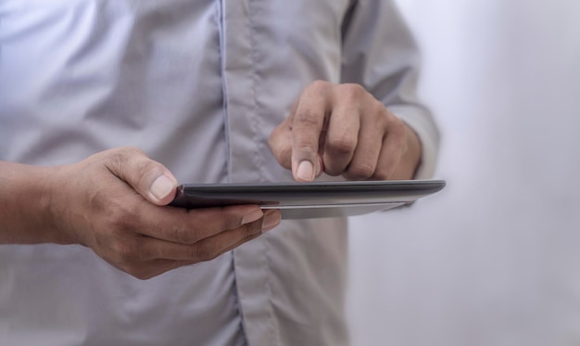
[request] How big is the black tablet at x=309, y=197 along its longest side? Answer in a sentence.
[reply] It's about 7.7in long.
